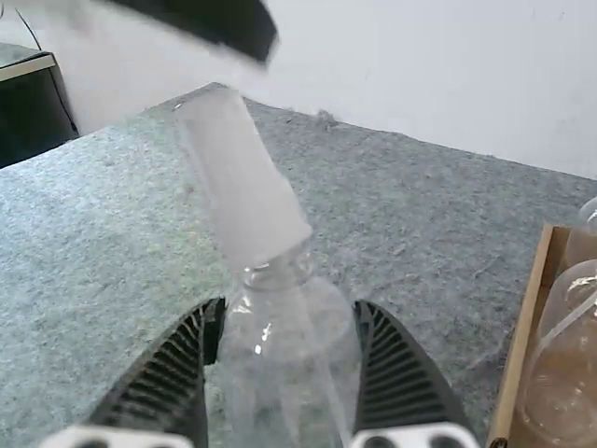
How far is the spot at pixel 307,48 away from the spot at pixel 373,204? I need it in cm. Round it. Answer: 26 centimeters.
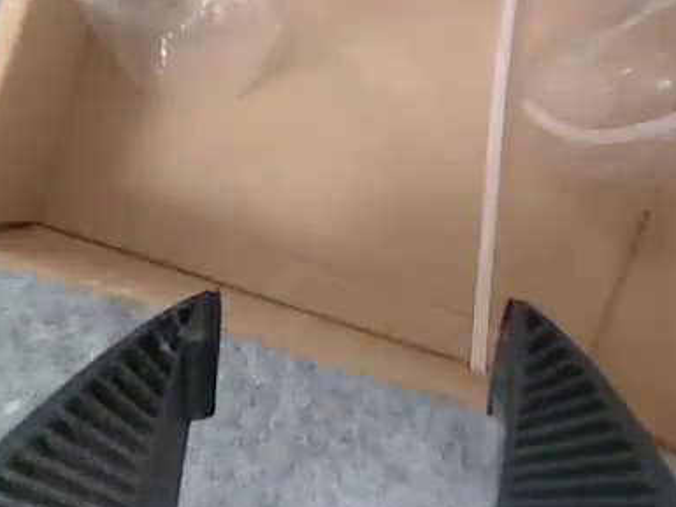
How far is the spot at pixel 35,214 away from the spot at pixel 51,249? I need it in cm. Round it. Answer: 2 centimeters.
